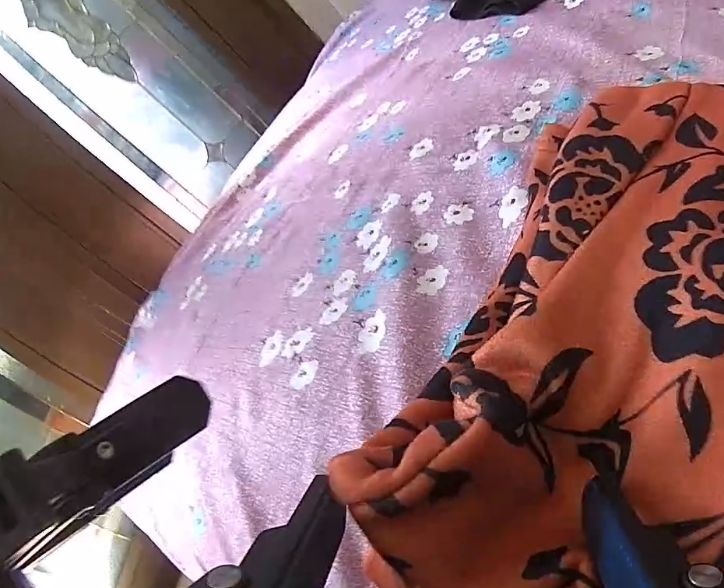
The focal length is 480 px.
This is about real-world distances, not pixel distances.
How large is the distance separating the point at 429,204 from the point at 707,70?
0.21m

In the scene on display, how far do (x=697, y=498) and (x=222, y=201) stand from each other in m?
0.62

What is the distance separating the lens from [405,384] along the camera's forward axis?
226 mm

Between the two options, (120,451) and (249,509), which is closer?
(120,451)

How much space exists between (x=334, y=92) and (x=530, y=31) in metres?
0.28

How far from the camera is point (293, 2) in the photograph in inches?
41.73

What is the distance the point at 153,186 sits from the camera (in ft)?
3.09

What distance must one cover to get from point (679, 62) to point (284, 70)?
101.6 cm

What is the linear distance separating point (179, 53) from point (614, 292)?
1.09 meters

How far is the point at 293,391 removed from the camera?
27.8 centimetres

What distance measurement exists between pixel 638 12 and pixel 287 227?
0.37m

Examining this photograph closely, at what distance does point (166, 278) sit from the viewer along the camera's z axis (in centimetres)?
61.4

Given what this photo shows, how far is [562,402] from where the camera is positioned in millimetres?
119

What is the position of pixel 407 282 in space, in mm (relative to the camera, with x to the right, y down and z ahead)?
(25, -6, 269)

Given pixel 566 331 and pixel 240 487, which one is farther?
pixel 240 487

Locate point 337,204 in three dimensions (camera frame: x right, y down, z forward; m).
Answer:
(-0.022, -0.074, 0.398)

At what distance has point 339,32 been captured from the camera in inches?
31.17

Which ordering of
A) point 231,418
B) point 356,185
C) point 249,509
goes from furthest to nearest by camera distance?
point 356,185
point 231,418
point 249,509

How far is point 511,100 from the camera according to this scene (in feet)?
1.10

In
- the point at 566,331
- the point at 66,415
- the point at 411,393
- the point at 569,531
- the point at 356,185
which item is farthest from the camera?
the point at 66,415

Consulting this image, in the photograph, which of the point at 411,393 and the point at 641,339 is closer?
the point at 641,339

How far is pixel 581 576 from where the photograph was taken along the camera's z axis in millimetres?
95

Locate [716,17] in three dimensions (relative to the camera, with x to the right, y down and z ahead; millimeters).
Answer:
(258, -235, 254)
